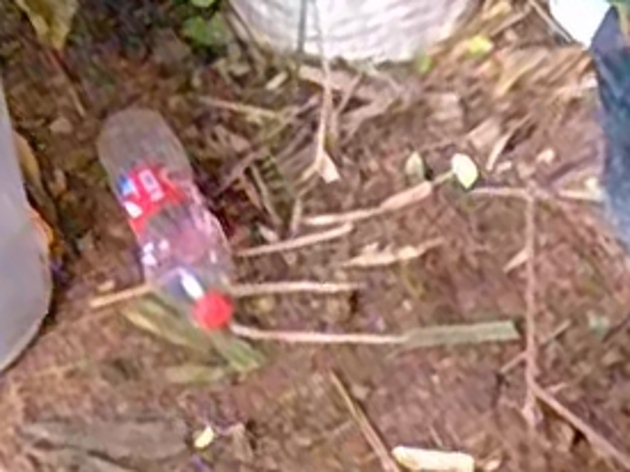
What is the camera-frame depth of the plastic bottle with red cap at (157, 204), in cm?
129.6
